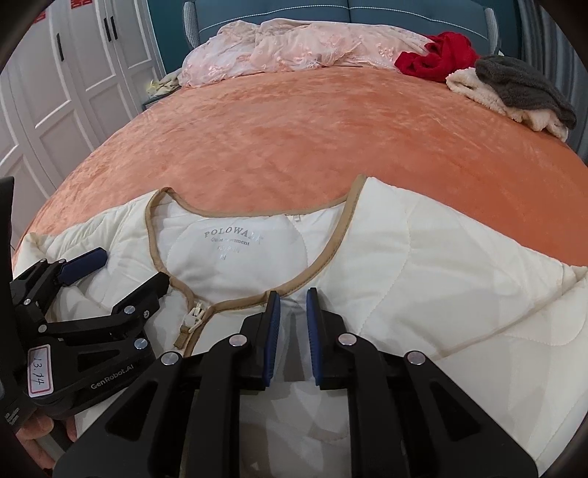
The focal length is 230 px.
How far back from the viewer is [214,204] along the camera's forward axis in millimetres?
182

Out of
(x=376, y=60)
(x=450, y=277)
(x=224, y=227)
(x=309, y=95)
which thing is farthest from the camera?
(x=376, y=60)

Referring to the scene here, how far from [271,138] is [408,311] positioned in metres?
0.236

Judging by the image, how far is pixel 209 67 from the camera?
72.3 cm

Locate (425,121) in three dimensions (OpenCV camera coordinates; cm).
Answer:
(19.5, -17.5, 26.2)

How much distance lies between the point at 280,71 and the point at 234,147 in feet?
2.100

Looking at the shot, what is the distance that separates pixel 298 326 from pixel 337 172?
134 millimetres

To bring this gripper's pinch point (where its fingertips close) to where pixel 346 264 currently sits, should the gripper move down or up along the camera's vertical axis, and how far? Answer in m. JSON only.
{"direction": "up", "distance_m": 0.022}

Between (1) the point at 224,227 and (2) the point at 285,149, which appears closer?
(1) the point at 224,227

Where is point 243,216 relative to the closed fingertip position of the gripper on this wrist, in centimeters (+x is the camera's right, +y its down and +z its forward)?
(-3.9, -5.3, 3.7)

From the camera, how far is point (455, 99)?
381mm

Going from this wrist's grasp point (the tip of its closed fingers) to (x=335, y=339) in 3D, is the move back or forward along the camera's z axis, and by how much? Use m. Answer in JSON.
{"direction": "back", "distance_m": 0.051}

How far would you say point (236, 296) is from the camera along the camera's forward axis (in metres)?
0.124

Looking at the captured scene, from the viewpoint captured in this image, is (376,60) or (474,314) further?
(376,60)

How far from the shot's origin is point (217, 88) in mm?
617

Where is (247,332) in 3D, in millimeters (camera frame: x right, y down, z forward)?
(-18, 37, 84)

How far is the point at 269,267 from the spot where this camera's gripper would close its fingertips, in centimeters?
2.5

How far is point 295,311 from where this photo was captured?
11.4 centimetres

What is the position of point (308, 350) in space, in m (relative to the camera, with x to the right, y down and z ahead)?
(0.007, 0.054, 0.100)

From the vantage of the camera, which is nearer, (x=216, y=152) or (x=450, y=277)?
(x=450, y=277)

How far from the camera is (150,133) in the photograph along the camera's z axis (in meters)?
0.396

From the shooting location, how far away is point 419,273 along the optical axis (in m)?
0.110

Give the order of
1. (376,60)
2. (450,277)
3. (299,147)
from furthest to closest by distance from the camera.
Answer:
(376,60)
(299,147)
(450,277)

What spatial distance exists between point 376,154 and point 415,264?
13.4 centimetres

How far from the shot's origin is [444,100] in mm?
355

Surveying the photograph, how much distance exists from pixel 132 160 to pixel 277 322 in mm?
391

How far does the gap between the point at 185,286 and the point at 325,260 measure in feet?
0.289
